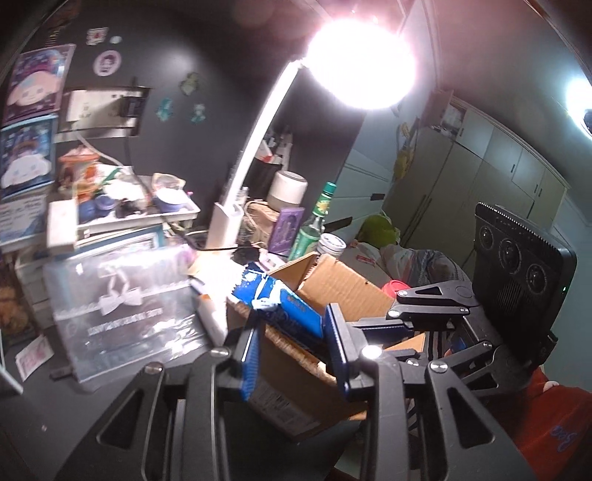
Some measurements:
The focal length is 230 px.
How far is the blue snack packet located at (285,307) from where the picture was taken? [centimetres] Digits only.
10.3
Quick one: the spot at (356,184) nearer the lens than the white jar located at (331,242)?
no
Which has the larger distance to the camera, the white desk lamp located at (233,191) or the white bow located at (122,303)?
white desk lamp
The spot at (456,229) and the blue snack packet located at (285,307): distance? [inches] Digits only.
110.5
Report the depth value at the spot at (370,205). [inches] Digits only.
59.9
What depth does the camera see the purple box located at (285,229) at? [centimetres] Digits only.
59.0
